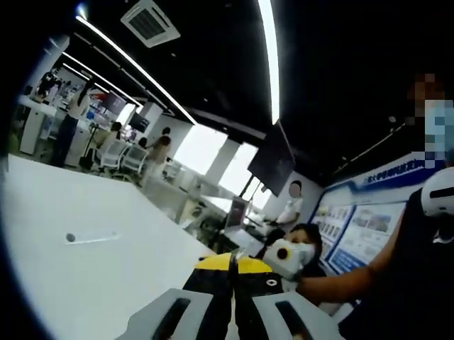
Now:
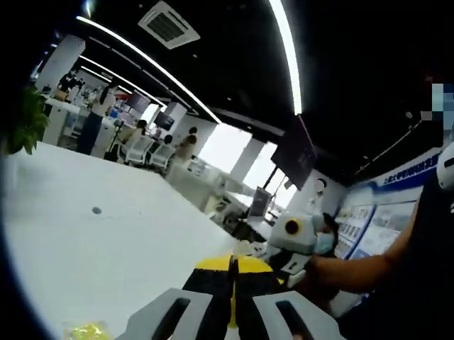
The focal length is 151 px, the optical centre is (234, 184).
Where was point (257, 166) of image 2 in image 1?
[233, 167]
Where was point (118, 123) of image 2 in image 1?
[93, 125]
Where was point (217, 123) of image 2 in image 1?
[193, 124]
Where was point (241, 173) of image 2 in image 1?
[217, 174]
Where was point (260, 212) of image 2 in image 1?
[237, 221]
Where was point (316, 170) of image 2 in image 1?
[293, 171]
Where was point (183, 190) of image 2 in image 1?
[157, 200]
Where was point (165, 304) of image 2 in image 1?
on the gripper
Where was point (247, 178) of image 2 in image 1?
[223, 179]
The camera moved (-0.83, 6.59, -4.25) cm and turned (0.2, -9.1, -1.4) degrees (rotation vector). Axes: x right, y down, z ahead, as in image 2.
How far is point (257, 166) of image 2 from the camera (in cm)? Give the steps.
Match in image 1: (233, 167)
Lens distortion: small
Without the rotation = (233, 167) rotated by (-0.2, 9.1, 1.4) degrees = (258, 168)
Shift in y = 168 - 166 = 2 px, too small to triangulate
Depth ≈ 505.2 cm
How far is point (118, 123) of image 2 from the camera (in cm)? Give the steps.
Match in image 1: (93, 125)
Lens distortion: too large to triangulate
Depth ≈ 249.5 cm
